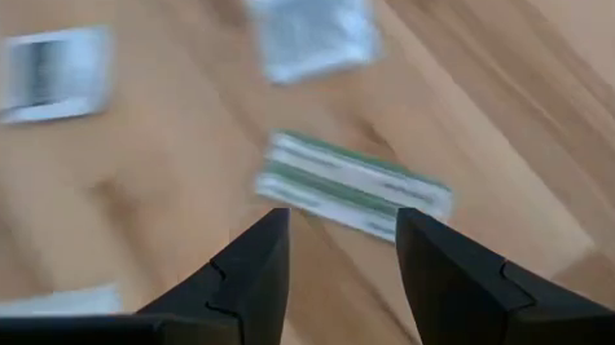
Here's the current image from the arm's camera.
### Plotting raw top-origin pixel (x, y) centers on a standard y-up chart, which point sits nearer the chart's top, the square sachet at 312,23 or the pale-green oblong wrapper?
The pale-green oblong wrapper

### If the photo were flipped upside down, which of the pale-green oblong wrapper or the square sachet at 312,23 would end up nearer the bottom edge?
The square sachet

